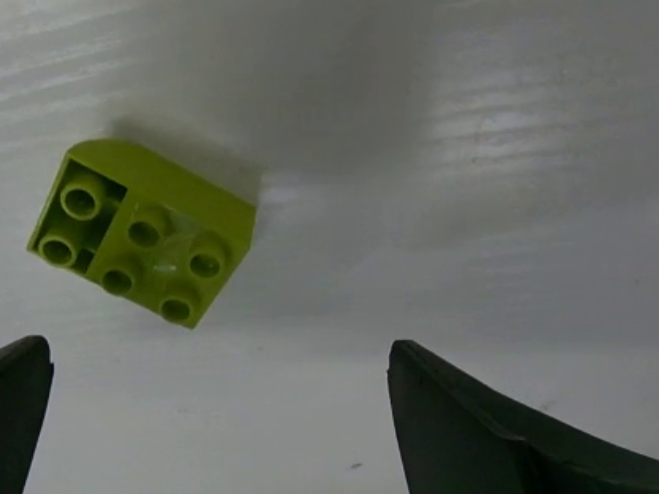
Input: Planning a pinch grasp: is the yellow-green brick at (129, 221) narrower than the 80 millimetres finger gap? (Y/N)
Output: Y
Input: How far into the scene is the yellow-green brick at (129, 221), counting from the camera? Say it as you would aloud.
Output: one hundred forty-six millimetres
